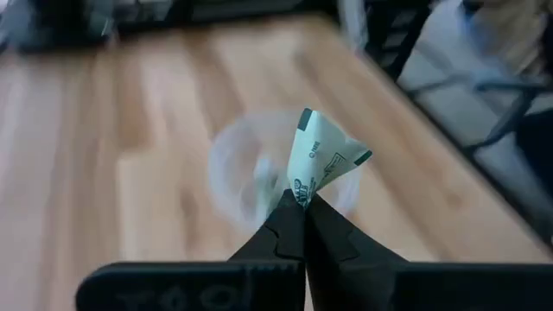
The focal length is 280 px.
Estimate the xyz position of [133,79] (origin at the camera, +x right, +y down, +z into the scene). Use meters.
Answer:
(-0.169, -0.092, 0.323)

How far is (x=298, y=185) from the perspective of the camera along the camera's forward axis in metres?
0.098

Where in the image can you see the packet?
(270,183)

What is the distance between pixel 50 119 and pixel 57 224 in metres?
0.123

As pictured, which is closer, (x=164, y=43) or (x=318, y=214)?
(x=318, y=214)

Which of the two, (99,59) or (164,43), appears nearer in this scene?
(99,59)

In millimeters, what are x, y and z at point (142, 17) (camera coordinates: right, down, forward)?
(-181, -186, 367)

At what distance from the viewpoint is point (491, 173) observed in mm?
275

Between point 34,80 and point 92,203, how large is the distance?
19.0 centimetres

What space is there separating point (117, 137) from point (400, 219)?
0.271 metres

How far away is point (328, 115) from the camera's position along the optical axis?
1.017 feet

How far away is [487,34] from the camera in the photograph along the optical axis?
1.735 ft

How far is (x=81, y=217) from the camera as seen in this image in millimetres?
218

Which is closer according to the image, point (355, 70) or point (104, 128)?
point (104, 128)

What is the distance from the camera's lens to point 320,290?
7.6 cm

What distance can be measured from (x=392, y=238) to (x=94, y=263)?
0.227m

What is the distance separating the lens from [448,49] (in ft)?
6.492

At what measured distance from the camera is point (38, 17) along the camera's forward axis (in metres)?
0.330
